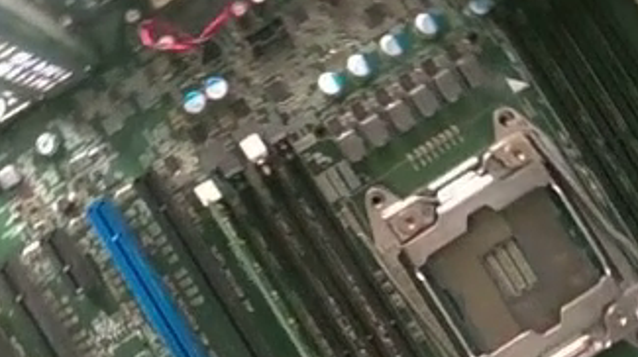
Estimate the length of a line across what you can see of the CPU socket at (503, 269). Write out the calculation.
True span ≈ 7.3 cm
Endpoints: (432, 316), (600, 208)
Span in the image = √((600 − 432)² + (316 − 208)²) = 200 px
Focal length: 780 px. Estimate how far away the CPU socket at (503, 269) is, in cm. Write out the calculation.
Depth = focal length × true span / span in the image = 780 × 7.3 / 200 = 28.5 cm
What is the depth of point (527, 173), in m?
0.280
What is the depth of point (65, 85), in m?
0.287
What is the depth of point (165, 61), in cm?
29.1
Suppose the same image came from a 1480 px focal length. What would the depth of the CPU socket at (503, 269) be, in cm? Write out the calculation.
Depth = focal length × true span / span in the image = 1480 × 7.3 / 200 = 54.0 cm
